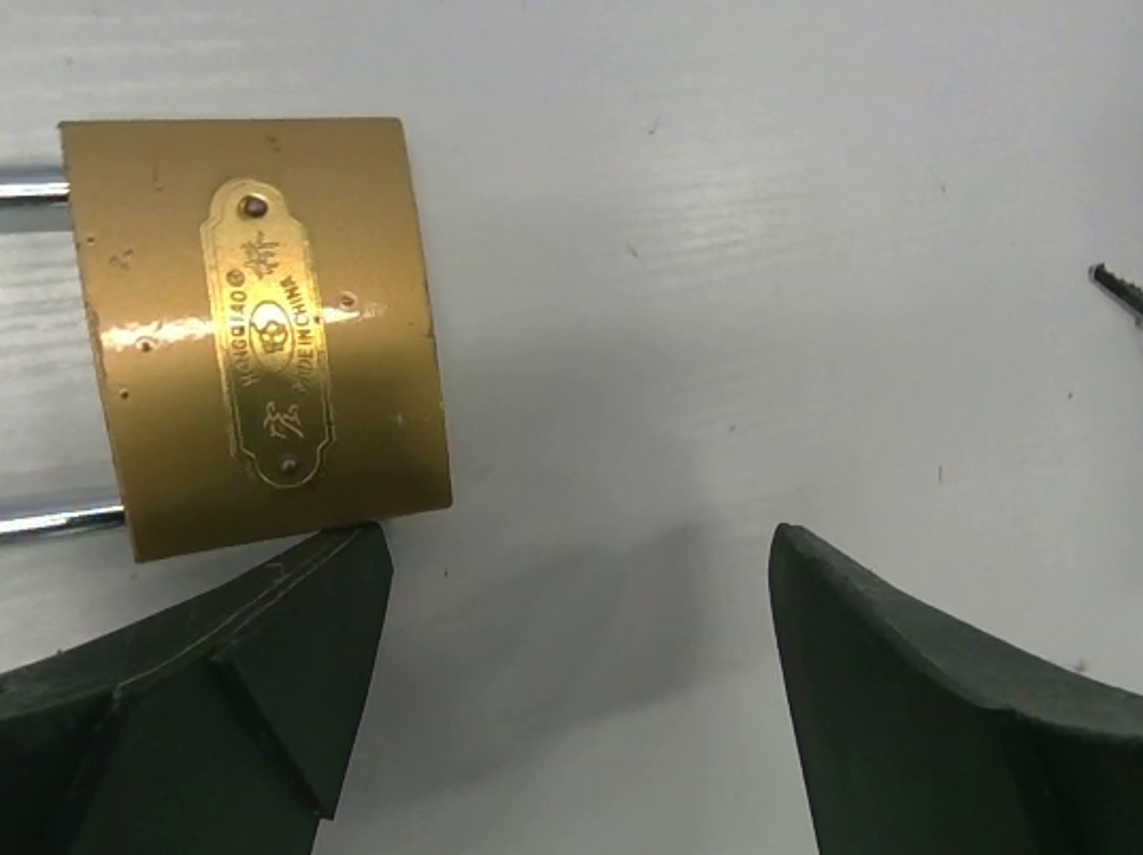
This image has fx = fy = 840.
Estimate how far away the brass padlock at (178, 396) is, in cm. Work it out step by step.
Real span ≈ 6.4 cm
Endpoints: (175, 121), (180, 553)
Apparent span = sqrt((180 - 175)^2 + (553 - 121)^2) = 432 px
Distance = focal length * real span / apparent span = 840 * 6.4 / 432 = 12.4 cm
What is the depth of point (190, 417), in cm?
12.2
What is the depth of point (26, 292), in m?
0.13
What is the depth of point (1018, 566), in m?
0.22
